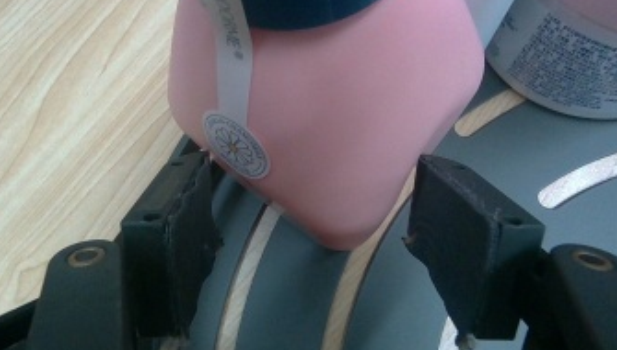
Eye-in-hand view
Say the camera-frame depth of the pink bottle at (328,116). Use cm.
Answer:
9.7
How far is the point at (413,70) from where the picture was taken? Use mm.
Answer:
98
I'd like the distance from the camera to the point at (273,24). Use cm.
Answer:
8.0
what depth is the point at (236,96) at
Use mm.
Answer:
95
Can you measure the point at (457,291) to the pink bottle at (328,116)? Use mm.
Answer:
48
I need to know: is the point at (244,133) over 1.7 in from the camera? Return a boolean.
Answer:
True
